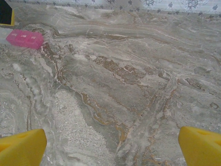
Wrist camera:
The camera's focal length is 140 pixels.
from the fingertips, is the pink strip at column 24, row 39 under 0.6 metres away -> Yes.
